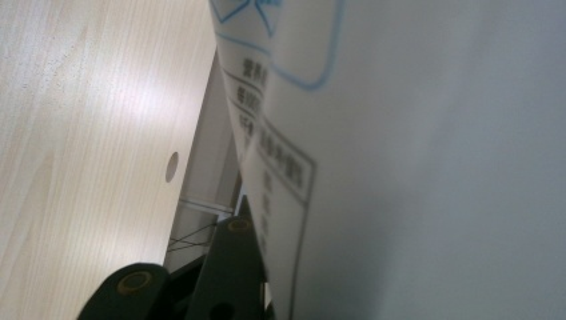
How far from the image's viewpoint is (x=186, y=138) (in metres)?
0.49

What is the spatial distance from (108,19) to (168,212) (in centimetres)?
34.8

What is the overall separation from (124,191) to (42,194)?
0.12 meters

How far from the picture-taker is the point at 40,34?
0.518 feet

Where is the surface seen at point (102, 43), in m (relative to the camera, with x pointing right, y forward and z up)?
(-0.132, 0.210, 0.085)

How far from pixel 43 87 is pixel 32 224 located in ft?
0.29

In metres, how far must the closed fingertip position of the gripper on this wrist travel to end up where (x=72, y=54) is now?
0.18

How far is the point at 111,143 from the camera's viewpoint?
0.26m

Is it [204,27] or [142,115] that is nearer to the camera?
[142,115]

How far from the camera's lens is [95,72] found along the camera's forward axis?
210 millimetres

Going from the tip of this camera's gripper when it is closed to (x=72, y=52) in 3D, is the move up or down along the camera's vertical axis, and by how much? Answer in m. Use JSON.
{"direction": "up", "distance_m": 0.075}

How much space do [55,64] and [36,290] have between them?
16.0 cm

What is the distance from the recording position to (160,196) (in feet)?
1.41

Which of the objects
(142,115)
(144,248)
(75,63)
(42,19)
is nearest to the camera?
(42,19)

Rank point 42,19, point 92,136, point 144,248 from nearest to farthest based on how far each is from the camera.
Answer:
point 42,19 → point 92,136 → point 144,248

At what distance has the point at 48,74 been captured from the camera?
0.17 m

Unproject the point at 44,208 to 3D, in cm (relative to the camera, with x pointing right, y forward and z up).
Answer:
(-16.0, 19.4, -3.3)

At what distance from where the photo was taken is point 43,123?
174 millimetres

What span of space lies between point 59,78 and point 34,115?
0.092 feet

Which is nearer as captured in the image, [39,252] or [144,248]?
[39,252]

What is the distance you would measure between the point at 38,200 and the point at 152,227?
0.25m

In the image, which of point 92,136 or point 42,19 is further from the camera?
point 92,136

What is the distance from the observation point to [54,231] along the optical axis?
8.26 inches

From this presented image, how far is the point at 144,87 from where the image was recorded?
0.957 feet

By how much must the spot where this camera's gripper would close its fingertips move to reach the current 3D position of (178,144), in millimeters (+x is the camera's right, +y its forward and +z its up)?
(-171, 340, 30)

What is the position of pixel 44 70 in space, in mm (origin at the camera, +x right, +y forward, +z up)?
(-137, 166, 52)
